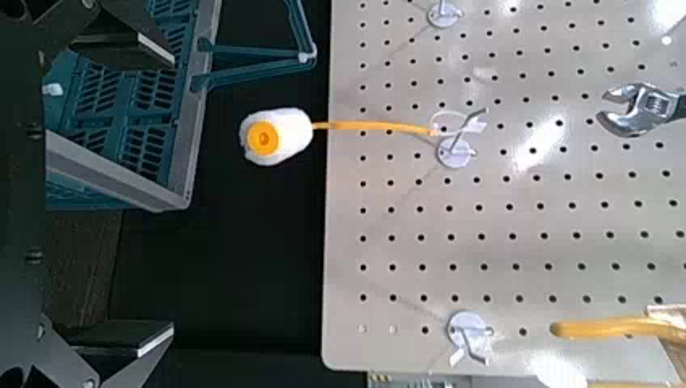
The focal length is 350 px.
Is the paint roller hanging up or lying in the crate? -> The paint roller is hanging from a hook on the board.
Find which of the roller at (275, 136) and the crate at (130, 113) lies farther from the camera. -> The crate
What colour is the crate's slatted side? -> Teal blue
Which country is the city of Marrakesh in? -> Marrakesh is in Morocco.
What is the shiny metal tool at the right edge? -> An adjustable wrench
